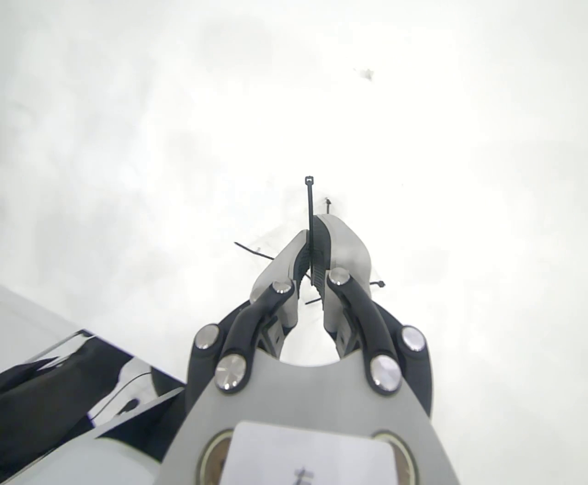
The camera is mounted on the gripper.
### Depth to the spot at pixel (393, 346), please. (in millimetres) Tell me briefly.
65 millimetres, roughly.

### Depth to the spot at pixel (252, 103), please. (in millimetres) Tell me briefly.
215 millimetres, roughly.

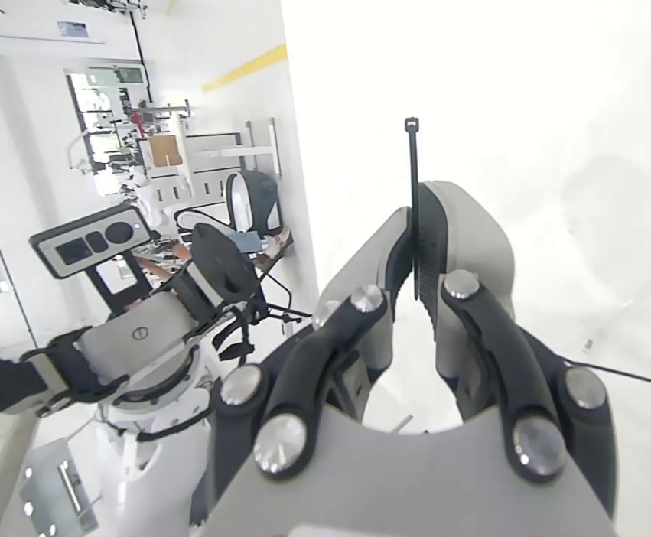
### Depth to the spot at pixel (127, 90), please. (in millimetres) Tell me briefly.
5684 millimetres, roughly.

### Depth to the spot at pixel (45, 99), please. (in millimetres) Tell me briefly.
5389 millimetres, roughly.

